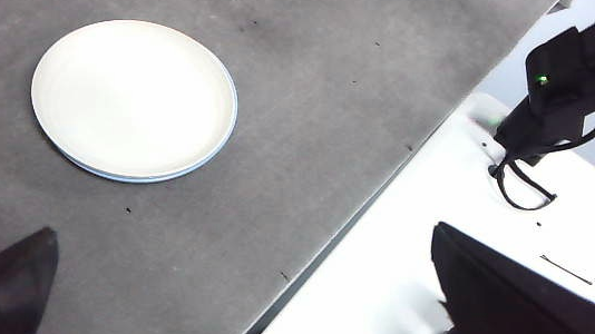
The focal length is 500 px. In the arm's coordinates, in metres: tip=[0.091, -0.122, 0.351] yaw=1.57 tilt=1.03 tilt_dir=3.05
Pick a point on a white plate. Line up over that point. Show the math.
White plate: at (135, 100)
Spot straight below the gripper: below the picture
Offset right in the picture ~ -0.077 m
Offset up in the picture ~ 0.295 m
Picture right, in the arm's axes = (cos(yaw), sin(yaw)) = (cos(1.57), sin(1.57)) = (0.001, 1.000)
Picture up, in the arm's axes = (-sin(yaw), cos(yaw)) = (-1.000, 0.001)
Move = offset right * picture right + offset up * picture up = -0.077 * (0.001, 1.000) + 0.295 * (-1.000, 0.001) = (-0.295, -0.077) m
Goal = tip + move = (0.091, -0.122) + (-0.295, -0.077) = (-0.204, -0.199) m
Distance to move = sqrt((-0.295)**2 + (-0.077)**2) = 0.305 m
Lined up already (within 0.02 m)? 0.305 >= 0.02, so no
